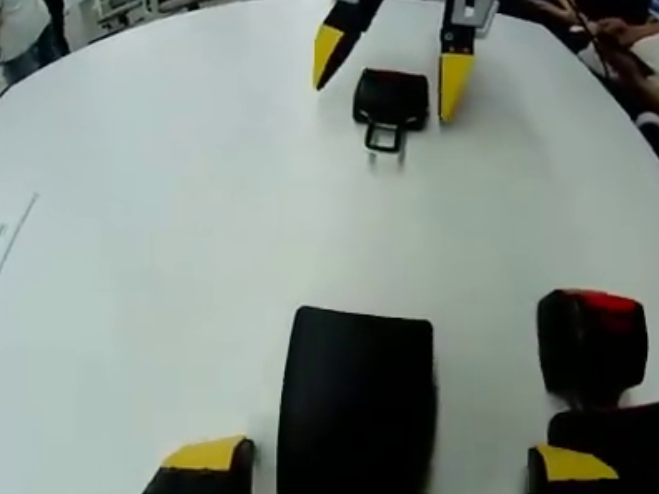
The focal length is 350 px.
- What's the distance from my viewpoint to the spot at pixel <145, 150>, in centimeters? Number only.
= 23.3
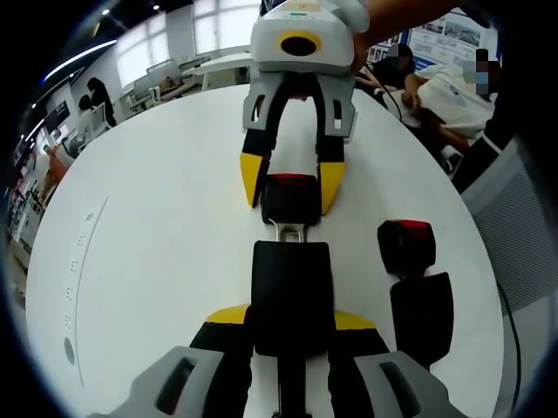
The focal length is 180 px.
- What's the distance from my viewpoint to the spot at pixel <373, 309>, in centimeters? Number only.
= 12.4
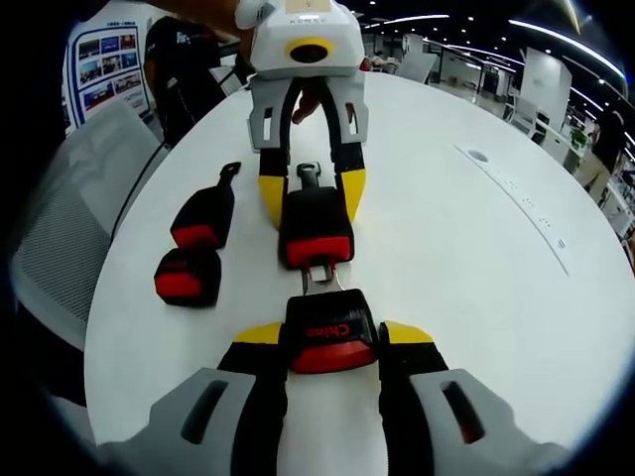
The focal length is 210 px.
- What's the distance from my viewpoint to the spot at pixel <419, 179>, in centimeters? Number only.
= 23.5
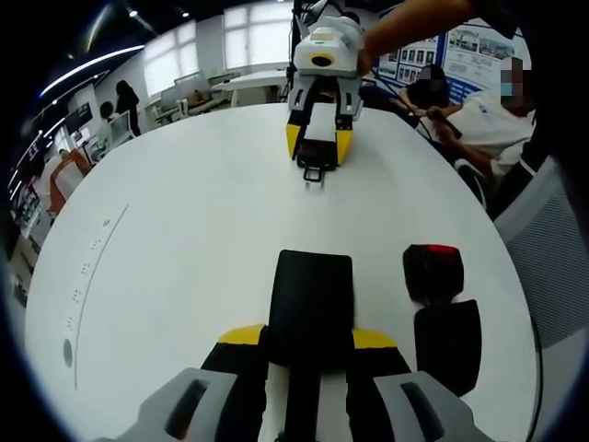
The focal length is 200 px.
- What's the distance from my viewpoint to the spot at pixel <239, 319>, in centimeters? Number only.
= 12.8
